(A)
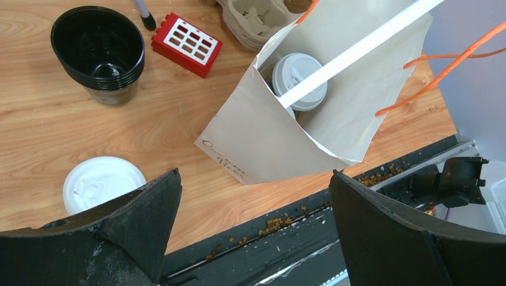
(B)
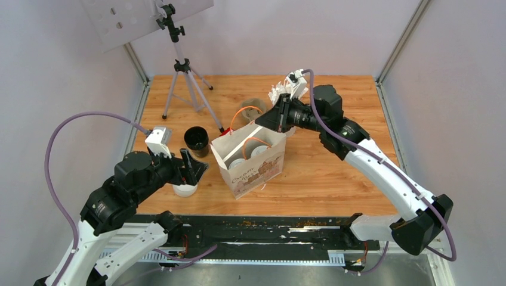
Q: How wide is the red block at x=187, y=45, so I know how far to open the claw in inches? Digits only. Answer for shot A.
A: 2.7
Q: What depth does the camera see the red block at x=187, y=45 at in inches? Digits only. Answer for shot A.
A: 16.4
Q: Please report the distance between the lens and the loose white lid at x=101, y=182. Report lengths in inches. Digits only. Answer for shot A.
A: 12.8
